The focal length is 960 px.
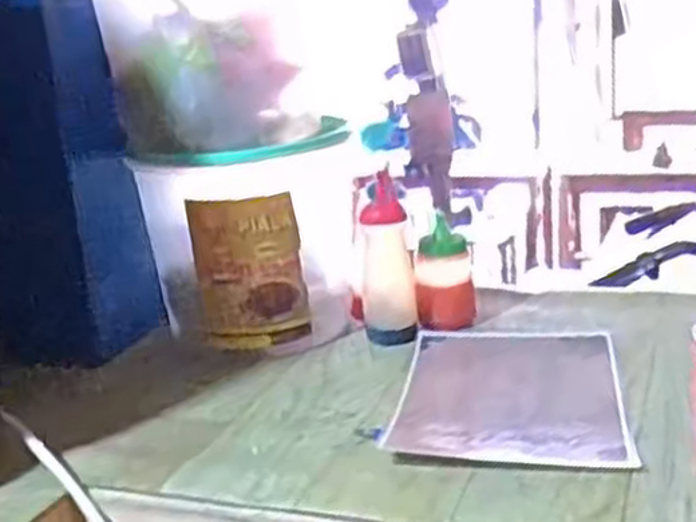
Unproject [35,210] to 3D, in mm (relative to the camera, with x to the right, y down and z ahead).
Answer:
(-323, -52, 1004)

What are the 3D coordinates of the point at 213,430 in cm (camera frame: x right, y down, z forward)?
(-12.6, 15.8, 90.1)

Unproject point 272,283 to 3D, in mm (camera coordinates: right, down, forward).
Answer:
(-80, 23, 1018)

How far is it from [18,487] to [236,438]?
0.189 metres

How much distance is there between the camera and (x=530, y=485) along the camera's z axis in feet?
2.474

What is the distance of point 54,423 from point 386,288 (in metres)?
0.373

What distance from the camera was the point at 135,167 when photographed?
1.058 meters

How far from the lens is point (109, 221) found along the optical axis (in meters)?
1.045

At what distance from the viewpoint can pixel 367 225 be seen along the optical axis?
1.051 meters

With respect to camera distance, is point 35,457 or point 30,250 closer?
point 35,457

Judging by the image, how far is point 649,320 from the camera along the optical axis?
1034 millimetres

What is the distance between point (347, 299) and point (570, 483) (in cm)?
43.2

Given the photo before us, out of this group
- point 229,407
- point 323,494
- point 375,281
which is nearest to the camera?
point 323,494

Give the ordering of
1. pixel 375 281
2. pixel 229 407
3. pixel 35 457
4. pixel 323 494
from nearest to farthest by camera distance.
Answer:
pixel 323 494 < pixel 35 457 < pixel 229 407 < pixel 375 281

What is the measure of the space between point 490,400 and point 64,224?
47.7 centimetres

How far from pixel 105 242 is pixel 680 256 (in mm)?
705

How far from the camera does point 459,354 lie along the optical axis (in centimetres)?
101.9

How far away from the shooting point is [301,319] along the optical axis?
104.4 cm

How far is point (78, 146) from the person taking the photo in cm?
101.6

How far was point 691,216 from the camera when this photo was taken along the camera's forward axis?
157.4cm

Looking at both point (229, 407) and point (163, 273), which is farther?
point (163, 273)

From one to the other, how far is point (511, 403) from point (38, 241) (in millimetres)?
512

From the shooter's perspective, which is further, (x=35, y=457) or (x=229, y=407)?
(x=229, y=407)
